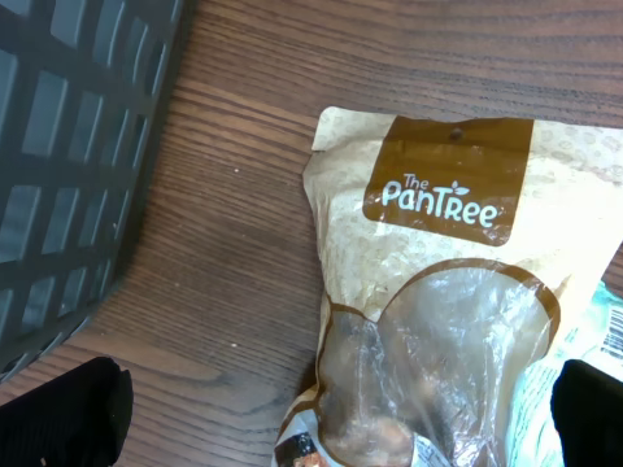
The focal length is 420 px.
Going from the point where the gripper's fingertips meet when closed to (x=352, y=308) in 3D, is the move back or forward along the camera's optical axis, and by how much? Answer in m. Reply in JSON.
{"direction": "forward", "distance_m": 0.107}

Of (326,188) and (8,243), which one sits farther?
(326,188)

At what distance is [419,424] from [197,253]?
15.6 centimetres

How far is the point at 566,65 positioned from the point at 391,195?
131mm

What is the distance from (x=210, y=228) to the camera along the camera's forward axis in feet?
0.842

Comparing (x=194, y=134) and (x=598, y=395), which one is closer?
(x=598, y=395)

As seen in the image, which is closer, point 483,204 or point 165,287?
point 483,204

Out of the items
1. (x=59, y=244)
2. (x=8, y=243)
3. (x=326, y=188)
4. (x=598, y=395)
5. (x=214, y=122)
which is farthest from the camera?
(x=214, y=122)

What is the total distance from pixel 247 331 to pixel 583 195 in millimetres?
192

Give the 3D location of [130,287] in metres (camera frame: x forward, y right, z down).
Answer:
(0.265, -0.112, 0.033)

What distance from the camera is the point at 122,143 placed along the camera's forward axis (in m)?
0.189

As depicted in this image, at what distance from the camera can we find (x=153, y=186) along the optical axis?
259 millimetres

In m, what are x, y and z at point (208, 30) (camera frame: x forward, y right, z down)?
(0.250, -0.061, -0.120)

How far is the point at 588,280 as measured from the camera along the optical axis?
7.07 inches

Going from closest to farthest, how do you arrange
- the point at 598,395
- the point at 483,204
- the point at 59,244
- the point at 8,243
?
the point at 598,395, the point at 8,243, the point at 59,244, the point at 483,204

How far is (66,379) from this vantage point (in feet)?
0.263

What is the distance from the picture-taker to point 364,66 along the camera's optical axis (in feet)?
0.793

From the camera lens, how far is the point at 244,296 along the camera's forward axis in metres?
0.257

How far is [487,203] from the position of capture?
190 millimetres

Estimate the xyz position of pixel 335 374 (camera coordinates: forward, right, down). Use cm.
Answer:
(20.8, 1.2, 7.0)

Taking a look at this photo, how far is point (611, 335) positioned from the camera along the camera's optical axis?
0.210 meters

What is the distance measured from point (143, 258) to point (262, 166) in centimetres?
9.3

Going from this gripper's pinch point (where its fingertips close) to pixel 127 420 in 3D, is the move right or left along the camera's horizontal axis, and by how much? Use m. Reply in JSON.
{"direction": "left", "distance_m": 0.046}

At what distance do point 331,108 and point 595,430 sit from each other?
205 millimetres

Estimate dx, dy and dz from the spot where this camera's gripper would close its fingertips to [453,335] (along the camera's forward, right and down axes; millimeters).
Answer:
(92, 61, 12)

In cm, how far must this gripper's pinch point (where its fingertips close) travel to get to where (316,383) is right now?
16.9
